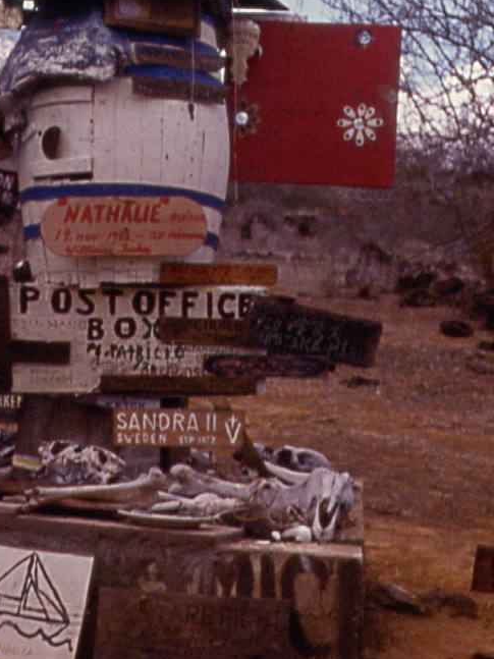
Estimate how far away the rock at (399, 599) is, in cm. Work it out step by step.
Opposite edges: (368, 590), (430, 609)
Physical size ≈ 30.0 cm
Apparent size = √((430 − 368)² + (609 − 590)²) = 65 px
Focal length ≈ 1310 px
Distance from the camera = focal length × physical size ÷ apparent size = 1310 × 30.0 ÷ 65 = 604.6 cm
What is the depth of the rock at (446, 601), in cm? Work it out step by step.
Opposite edges: (421, 599), (478, 607)
Physical size ≈ 26.8 cm
Apparent size = √((478 − 421)² + (607 − 599)²) = 58 px
Distance from the camera = focal length × physical size ÷ apparent size = 1310 × 26.8 ÷ 58 = 605.3 cm
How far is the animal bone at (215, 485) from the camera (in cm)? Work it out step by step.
Opposite edges: (169, 473), (252, 491)
Physical size ≈ 38.5 cm
Apparent size = √((252 − 169)² + (491 − 473)²) = 85 px
Distance from the camera = focal length × physical size ÷ apparent size = 1310 × 38.5 ÷ 85 = 593.4 cm
